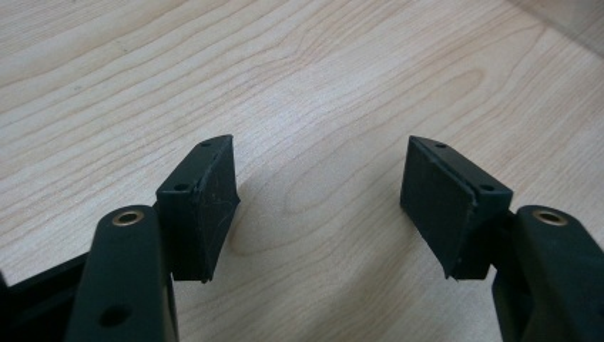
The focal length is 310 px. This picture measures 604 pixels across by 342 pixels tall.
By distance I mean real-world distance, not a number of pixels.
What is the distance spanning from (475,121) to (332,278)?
8.3 cm

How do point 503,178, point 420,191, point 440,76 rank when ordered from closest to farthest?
point 420,191
point 503,178
point 440,76

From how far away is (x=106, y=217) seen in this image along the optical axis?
0.068 meters

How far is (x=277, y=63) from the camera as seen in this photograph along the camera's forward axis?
0.132 meters

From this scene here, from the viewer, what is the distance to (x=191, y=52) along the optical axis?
0.134 meters

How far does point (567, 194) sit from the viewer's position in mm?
109

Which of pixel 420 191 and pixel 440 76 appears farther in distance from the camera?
pixel 440 76

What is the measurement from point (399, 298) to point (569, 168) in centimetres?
8.2

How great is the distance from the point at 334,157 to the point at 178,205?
0.200 ft

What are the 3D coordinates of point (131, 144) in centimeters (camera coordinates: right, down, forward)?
(-6.3, -1.0, 11.4)

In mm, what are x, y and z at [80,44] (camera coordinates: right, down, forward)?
(-98, -56, 135)

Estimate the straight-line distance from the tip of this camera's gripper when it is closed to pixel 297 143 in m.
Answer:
0.012

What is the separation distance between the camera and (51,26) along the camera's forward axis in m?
0.140

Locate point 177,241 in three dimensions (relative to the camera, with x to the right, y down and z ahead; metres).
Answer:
(-0.029, 0.016, 0.071)

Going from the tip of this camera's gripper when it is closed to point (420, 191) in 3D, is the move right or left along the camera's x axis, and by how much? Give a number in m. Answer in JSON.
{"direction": "right", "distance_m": 0.028}

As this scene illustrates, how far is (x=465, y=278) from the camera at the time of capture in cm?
7.1

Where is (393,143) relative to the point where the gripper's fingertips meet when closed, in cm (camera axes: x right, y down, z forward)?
(3.0, -0.6, 0.9)

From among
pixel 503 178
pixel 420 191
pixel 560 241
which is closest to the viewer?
pixel 560 241

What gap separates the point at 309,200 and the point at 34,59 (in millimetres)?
133

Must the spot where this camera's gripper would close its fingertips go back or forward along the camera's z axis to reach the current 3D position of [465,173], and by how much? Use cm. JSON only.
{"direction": "back", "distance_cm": 3.7}

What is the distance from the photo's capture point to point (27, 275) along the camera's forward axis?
3.68 inches

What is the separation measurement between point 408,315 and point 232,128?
0.284 ft

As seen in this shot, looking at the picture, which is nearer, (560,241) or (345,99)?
(560,241)

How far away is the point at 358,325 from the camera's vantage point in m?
0.089

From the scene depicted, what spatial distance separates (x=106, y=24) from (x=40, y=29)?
0.093ft

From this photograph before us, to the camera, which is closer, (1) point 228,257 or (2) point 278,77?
(1) point 228,257

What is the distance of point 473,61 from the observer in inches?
5.32
